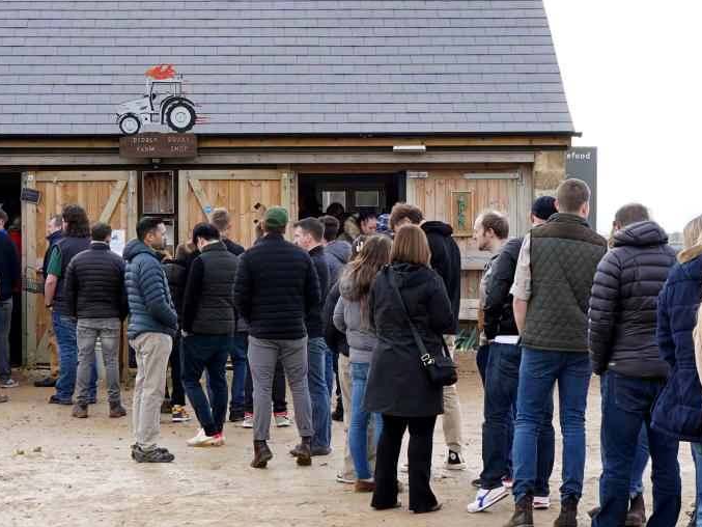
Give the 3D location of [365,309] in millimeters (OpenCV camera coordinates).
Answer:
(90, 294, 7700)

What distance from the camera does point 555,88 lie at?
15.2 meters

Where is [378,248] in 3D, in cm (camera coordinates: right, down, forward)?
(17, -10, 763)

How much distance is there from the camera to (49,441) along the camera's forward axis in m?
9.62

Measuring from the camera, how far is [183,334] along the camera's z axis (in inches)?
380

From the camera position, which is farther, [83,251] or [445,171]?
[445,171]

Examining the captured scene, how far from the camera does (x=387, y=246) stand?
762 cm

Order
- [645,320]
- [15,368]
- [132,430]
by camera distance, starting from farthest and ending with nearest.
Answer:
[15,368] > [132,430] > [645,320]

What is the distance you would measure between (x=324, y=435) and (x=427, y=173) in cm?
613

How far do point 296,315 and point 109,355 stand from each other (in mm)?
2759

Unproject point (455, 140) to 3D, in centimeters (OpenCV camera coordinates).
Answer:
(125, -148, 1456)

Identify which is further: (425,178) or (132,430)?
(425,178)

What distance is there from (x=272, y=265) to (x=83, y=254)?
2.67 metres

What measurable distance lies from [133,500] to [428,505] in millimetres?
1862

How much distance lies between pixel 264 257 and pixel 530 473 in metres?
2.79

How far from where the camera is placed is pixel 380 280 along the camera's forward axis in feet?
23.9

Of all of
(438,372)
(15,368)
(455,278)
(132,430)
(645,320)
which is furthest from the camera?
(15,368)

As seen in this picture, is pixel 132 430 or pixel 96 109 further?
pixel 96 109

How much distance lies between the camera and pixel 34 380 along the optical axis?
526 inches

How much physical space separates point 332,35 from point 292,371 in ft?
27.2

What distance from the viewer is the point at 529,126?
14.5 meters

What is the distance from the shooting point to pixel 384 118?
14.6 m

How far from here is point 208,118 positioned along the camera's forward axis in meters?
14.4
